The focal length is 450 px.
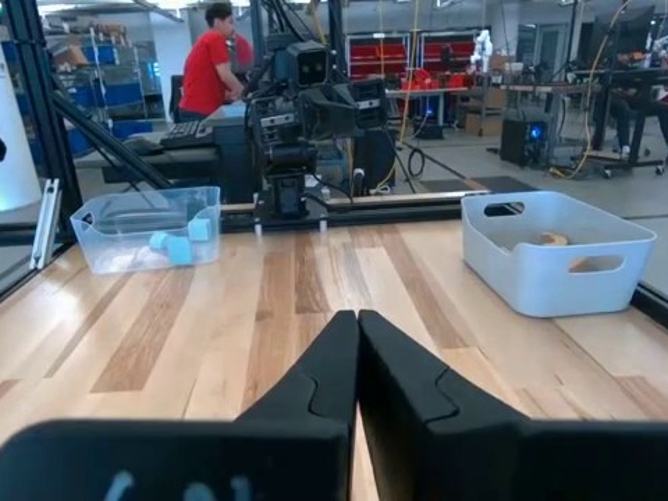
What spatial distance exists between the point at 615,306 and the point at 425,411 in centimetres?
49.7

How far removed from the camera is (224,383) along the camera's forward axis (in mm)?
380

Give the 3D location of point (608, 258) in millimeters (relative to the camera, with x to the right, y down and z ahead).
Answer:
(267, 8, 451)

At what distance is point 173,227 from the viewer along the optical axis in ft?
2.316

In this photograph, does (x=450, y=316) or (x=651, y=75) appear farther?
(x=651, y=75)

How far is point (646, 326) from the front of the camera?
0.455 metres

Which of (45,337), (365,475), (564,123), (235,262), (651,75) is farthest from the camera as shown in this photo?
(564,123)

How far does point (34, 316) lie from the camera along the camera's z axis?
0.493 metres

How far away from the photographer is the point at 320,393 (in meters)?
0.066

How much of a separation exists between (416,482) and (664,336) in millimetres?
485

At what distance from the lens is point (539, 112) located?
439.1cm

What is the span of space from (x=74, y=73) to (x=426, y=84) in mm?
3251

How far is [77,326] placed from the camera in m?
0.472

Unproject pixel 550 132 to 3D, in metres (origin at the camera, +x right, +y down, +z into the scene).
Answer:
(2.046, -1.115, 4.377)

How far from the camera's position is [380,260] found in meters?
0.623

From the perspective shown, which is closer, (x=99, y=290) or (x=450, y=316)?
(x=450, y=316)

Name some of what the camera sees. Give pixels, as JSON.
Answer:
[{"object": "red shirt", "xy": [206, 70]}]

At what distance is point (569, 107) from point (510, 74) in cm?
65.5
